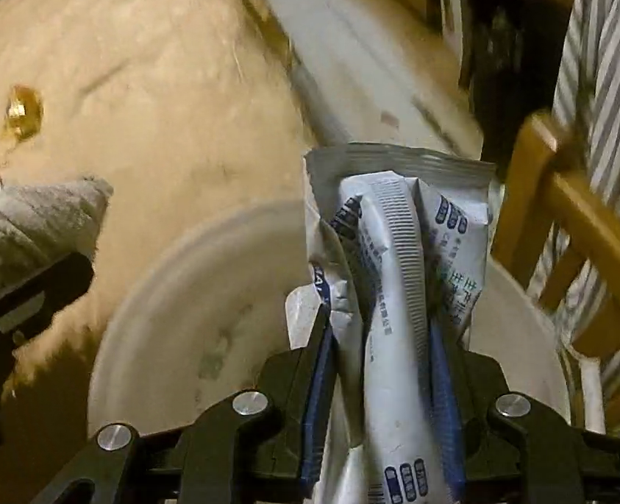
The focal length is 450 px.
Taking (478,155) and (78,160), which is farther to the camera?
(478,155)

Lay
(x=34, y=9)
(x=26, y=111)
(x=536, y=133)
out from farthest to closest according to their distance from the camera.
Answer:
1. (x=34, y=9)
2. (x=26, y=111)
3. (x=536, y=133)

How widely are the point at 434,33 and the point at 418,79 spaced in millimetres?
216

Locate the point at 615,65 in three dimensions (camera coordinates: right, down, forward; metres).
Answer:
(0.375, -0.228, 0.430)

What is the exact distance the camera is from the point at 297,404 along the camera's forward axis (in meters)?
0.086

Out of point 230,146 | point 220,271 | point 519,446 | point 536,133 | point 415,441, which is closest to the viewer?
point 519,446

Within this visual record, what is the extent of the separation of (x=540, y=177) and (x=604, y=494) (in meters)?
0.228

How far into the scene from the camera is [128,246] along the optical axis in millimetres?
327

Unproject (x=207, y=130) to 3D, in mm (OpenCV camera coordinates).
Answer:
(-88, -98, 361)

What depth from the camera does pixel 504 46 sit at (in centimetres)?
69.3

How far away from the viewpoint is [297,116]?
0.380 meters

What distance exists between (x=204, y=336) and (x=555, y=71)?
621 millimetres

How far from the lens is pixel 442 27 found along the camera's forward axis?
113.8cm

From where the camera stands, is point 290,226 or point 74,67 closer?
point 290,226

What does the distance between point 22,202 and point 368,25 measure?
4.424 ft

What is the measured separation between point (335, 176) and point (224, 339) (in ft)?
0.812

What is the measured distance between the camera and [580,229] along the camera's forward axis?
0.235 meters

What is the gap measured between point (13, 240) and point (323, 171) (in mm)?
117

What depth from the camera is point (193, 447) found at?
7.3cm

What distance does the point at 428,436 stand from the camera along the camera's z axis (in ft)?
0.325

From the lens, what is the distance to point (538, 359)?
183 mm

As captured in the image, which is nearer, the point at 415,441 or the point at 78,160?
the point at 415,441

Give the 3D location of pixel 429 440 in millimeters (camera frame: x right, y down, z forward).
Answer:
(27, 46, 99)
